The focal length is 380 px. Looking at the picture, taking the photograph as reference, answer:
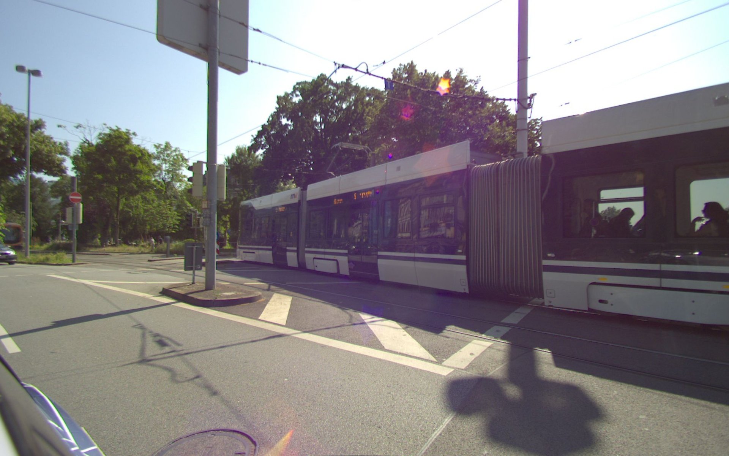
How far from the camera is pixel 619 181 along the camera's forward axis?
313 inches

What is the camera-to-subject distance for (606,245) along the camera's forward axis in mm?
6254

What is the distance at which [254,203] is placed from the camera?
21.1 m

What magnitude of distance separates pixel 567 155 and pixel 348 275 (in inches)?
308

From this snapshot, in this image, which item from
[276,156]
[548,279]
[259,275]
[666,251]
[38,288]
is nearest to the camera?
[666,251]

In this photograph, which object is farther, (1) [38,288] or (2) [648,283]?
(1) [38,288]

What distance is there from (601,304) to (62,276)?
65.8 ft

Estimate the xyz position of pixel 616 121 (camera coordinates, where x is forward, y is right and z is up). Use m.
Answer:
(6.28, 4.28, 1.70)

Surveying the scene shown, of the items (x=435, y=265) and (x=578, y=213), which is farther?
(x=435, y=265)

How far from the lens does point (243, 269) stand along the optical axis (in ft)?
65.1

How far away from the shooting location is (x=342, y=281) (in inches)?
538

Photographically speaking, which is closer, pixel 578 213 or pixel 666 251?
pixel 666 251

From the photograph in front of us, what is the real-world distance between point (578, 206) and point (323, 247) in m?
9.39

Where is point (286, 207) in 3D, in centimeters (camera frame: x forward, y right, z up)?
(1735, -331, 86)

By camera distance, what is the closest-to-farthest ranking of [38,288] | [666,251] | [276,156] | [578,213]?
[666,251], [578,213], [38,288], [276,156]

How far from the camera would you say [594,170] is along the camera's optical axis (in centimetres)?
651

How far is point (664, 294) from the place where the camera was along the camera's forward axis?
5786 millimetres

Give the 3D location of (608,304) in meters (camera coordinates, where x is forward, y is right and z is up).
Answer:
(6.29, 4.15, -1.26)

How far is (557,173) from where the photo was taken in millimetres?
6979

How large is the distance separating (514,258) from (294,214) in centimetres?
1083

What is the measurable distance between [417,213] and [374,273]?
2.94 metres

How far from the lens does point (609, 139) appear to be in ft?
20.7

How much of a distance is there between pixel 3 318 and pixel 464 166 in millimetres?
10131
